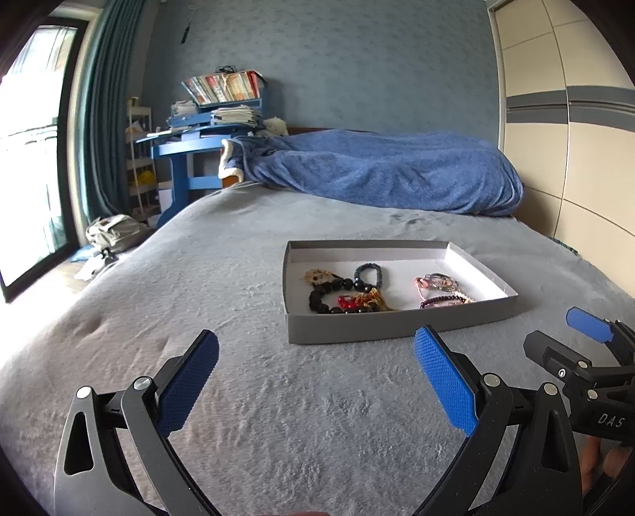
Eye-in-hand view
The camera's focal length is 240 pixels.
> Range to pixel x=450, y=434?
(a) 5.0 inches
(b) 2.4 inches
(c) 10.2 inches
(a) 5.0 inches
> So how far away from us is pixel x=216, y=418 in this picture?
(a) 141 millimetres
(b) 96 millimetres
(a) 141 millimetres
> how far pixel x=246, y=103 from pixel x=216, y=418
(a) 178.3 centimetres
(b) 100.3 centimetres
(a) 178.3 centimetres
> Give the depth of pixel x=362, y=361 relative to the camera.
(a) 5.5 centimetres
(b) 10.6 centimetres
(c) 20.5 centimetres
(c) 20.5 centimetres
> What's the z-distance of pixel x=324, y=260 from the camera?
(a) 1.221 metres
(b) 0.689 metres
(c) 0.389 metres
(c) 0.389 metres
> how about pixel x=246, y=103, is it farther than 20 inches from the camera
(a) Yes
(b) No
(a) Yes
